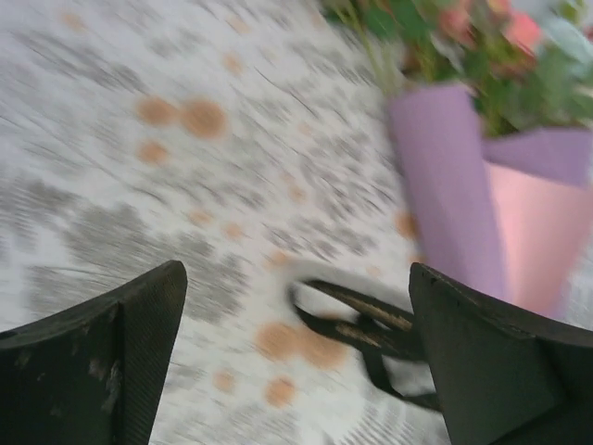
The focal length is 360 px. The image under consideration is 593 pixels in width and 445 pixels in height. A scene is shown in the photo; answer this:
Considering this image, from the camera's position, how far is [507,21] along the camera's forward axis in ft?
1.320

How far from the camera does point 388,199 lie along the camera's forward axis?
1.195 ft

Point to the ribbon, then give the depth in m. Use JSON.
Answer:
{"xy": [371, 324], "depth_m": 0.304}

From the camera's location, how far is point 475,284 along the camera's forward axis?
313 millimetres

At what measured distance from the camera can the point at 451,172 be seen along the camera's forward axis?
319 millimetres

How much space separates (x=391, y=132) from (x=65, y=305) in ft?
1.102

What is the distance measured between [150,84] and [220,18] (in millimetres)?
106

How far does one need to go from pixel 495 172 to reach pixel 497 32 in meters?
0.189

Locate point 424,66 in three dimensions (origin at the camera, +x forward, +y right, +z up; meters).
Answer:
(0.406, 0.149, 0.177)

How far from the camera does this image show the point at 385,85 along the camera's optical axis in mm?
396

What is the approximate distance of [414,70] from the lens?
1.340 ft

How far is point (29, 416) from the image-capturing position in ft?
0.214

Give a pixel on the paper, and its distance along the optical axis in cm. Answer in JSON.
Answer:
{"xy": [445, 195], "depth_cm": 32.4}

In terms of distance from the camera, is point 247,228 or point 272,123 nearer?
point 247,228

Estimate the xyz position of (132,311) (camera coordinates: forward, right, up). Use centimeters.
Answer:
(10.4, -4.6, -2.5)

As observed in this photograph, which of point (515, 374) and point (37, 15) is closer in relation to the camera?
point (515, 374)

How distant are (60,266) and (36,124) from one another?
11.5 cm

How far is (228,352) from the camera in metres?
0.283

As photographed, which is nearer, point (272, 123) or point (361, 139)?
point (272, 123)
